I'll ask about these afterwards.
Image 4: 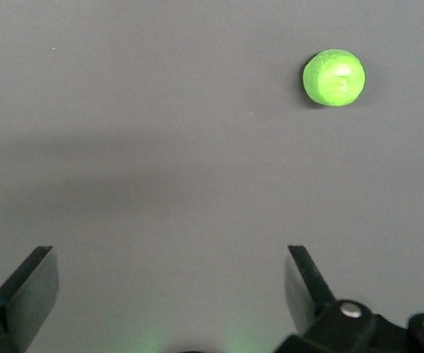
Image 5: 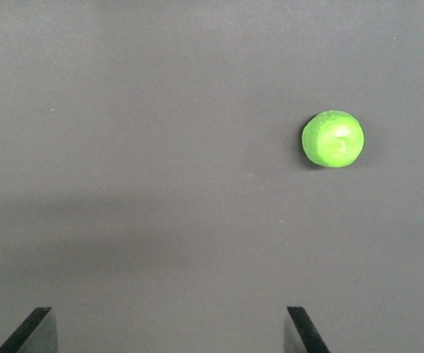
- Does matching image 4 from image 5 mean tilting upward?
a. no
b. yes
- a
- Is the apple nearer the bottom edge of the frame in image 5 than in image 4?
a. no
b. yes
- b
